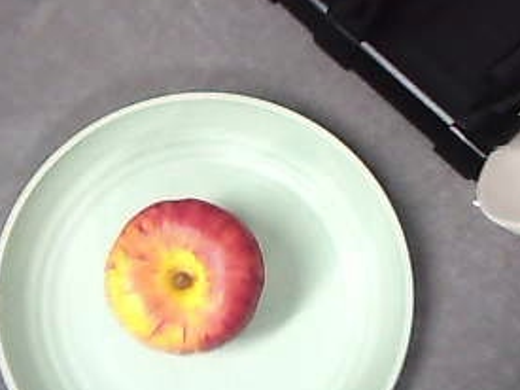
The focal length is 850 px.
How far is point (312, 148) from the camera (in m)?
0.410
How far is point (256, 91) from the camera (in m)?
0.439
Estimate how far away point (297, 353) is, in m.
0.411
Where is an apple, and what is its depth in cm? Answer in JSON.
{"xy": [184, 264], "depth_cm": 35.9}
